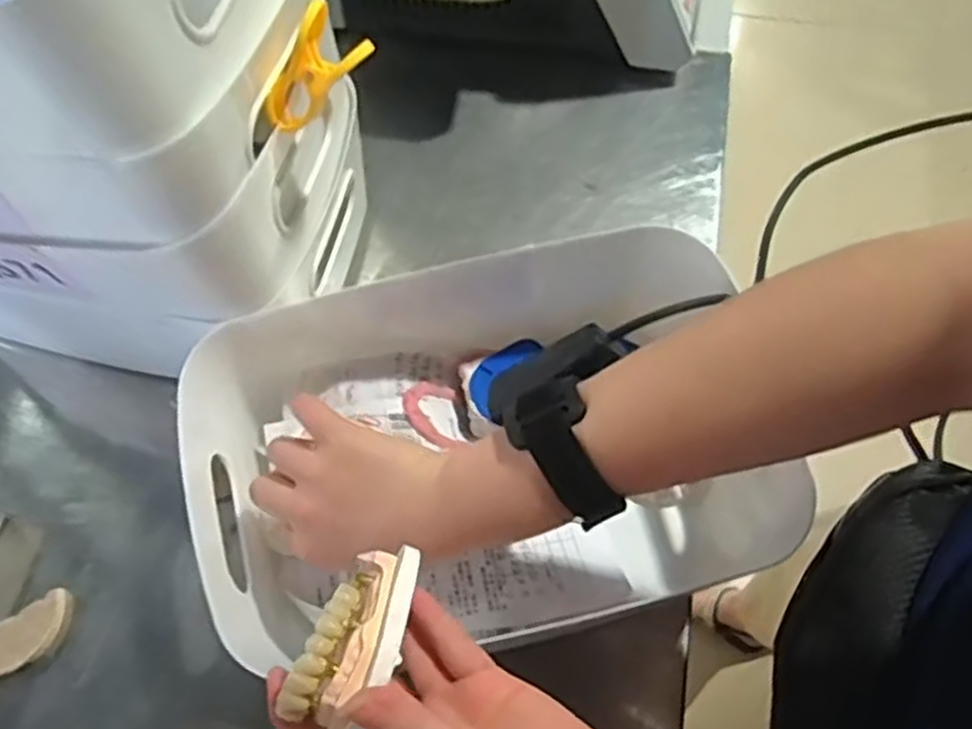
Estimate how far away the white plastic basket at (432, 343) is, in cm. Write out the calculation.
Endpoints: (208, 614), (804, 464)
True span ≈ 35.8 cm
Span in the image = √((804 − 208)² + (614 − 464)²) = 615 px
Focal length ≈ 800 px
Depth = focal length × true span ÷ span in the image = 800 × 35.8 ÷ 615 = 46.6 cm
